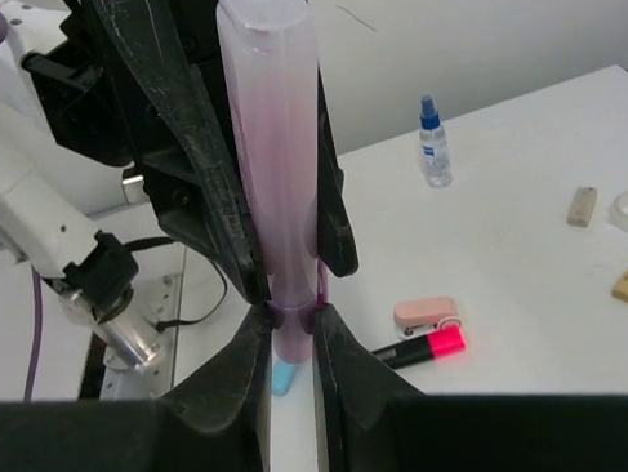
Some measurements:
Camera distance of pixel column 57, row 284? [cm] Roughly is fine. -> 51 cm from the camera.
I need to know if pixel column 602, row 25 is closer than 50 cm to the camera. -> No.
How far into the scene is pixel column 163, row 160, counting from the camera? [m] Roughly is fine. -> I'd say 0.17 m.
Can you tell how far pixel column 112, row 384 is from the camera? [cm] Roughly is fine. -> I'd say 59 cm.
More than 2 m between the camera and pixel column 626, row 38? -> No.
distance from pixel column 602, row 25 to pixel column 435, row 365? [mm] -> Just about 662 mm.
